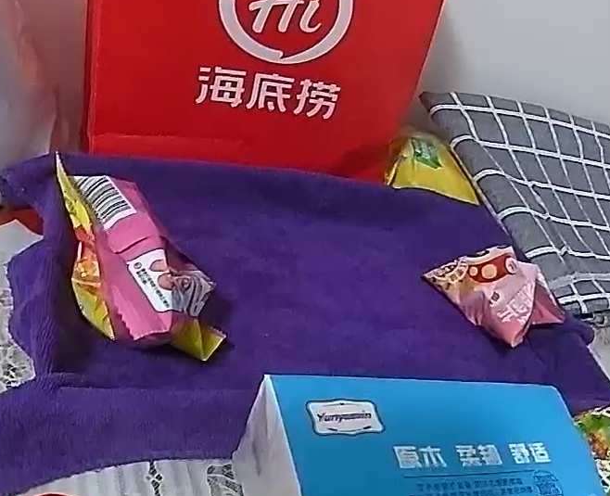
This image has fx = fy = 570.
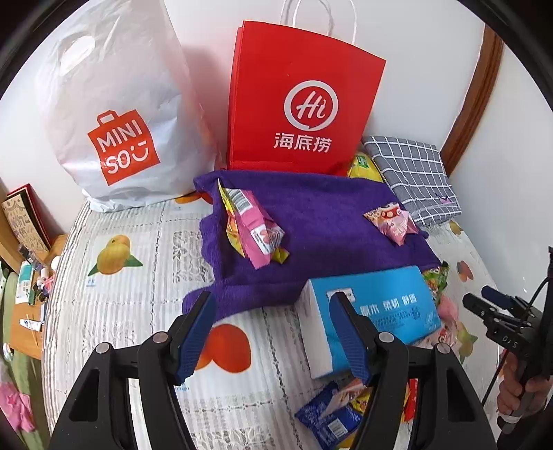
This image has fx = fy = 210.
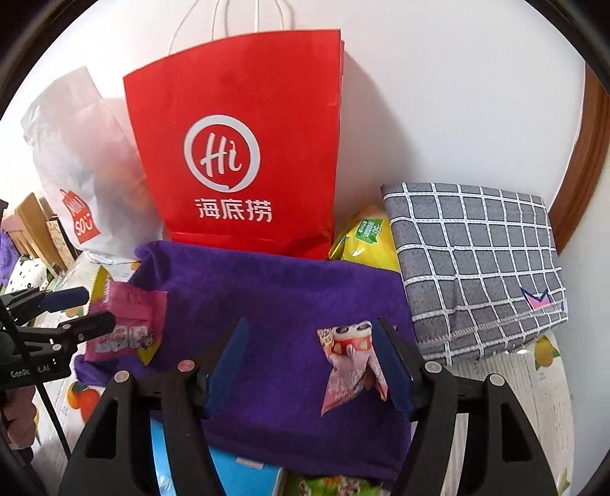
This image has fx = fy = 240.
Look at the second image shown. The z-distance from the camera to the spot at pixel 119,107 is 0.160 meters.
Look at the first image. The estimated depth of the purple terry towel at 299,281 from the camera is 0.353 meters.
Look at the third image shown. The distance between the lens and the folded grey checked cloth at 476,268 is 0.243 meters.
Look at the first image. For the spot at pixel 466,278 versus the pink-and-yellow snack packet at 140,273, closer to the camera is the pink-and-yellow snack packet at 140,273.
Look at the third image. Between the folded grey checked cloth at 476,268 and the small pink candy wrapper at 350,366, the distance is 0.210 meters.
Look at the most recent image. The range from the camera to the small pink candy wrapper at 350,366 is 0.162 meters.
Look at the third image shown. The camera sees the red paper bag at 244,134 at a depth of 0.184 meters.
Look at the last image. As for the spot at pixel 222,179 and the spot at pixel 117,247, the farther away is the spot at pixel 117,247.
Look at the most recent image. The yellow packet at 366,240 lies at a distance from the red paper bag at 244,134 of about 0.180 meters.
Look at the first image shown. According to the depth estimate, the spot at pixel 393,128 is 0.427 meters from the camera.
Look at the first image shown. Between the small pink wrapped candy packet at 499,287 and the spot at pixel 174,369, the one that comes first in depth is the spot at pixel 174,369.
